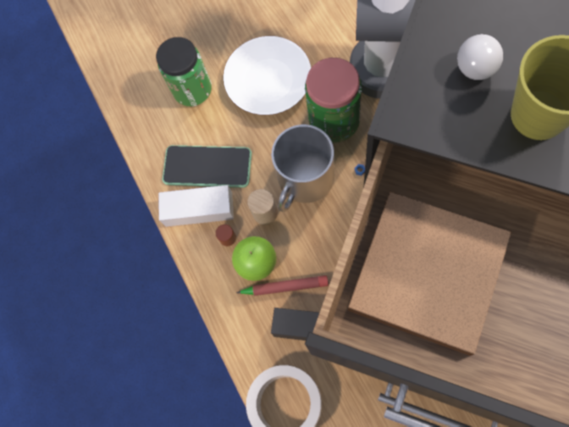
Q: Give me the depth of the mug at 303,163.
(a) 470 mm (b) 4894 mm (c) 2241 mm (d) 1026 mm
A: (d)
Q: How far does the camera sit from the cylinder at 262,207?
(a) 951 mm (b) 561 mm (c) 331 mm
A: (a)
Q: Give me the depth of the plate at 267,74.
(a) 1081 mm (b) 674 mm (c) 1731 mm (d) 2774 mm
A: (a)
Q: Estimate the camera's range to the marker at 286,285.
(a) 456 mm (b) 218 mm (c) 956 mm
A: (c)
Q: Which sits further from the lens, the point at 220,191 or the point at 151,230?
(a) the point at 220,191 (b) the point at 151,230
A: (b)
Q: Give me the range from the camera to the point at 131,190.
(a) 2006 mm (b) 1413 mm
A: (a)
Q: Estimate the camera's range to the point at 329,352.
(a) 868 mm (b) 572 mm
A: (b)
Q: Tell me the distance from the viewpoint to the point at 145,210.
(a) 1017 mm (b) 268 mm (c) 1981 mm (d) 522 mm
A: (c)
